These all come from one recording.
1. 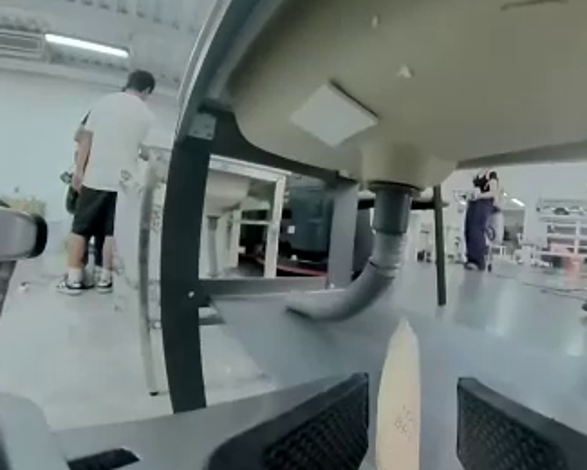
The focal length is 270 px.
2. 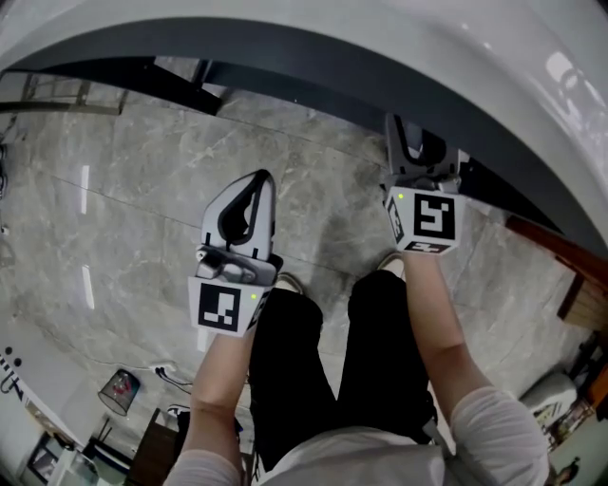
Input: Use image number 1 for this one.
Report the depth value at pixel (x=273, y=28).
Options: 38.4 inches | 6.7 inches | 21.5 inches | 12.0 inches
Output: 6.7 inches
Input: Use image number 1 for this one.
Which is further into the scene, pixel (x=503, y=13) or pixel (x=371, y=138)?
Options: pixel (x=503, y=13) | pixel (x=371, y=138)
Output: pixel (x=371, y=138)
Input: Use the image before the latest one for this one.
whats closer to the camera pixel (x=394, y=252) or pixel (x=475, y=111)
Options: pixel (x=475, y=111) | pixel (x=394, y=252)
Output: pixel (x=475, y=111)
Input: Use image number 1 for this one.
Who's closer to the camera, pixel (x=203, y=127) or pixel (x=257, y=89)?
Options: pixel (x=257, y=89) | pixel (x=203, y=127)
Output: pixel (x=257, y=89)
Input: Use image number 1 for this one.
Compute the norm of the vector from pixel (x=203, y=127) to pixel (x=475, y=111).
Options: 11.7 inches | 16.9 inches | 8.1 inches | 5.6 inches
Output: 16.9 inches
